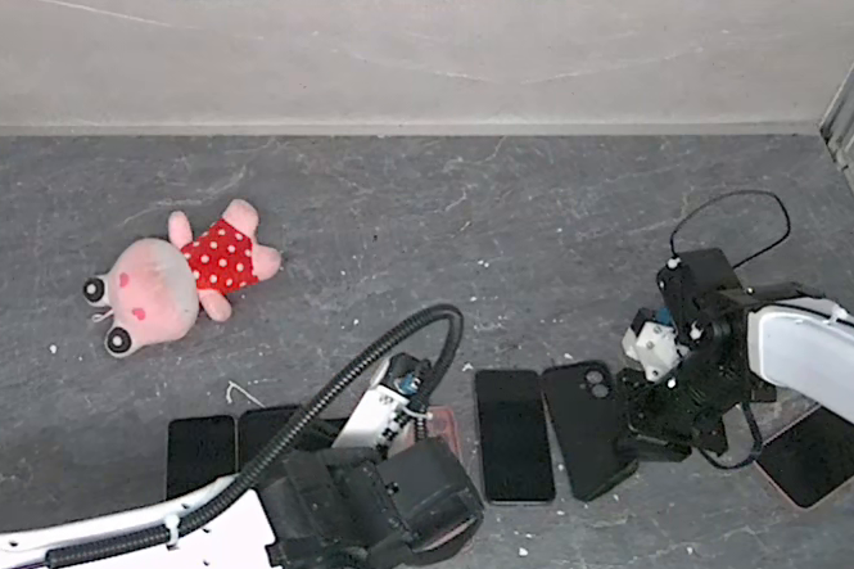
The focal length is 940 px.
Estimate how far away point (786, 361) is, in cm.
66.4
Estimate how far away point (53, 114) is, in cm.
124.7
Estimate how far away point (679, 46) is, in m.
1.171
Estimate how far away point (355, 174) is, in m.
1.191
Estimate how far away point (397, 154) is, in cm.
121.6
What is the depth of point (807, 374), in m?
0.643
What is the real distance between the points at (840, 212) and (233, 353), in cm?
76.3
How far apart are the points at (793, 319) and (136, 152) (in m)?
0.824
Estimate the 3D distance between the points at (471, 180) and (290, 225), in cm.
24.0
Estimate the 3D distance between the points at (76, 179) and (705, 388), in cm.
78.1
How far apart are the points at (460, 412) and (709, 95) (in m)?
0.578
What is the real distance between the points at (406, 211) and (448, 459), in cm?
58.3
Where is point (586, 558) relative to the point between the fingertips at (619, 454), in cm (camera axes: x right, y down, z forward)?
-4.6, 8.5, -5.0
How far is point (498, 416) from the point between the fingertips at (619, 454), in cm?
12.5
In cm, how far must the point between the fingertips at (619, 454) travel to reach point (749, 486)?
13.3
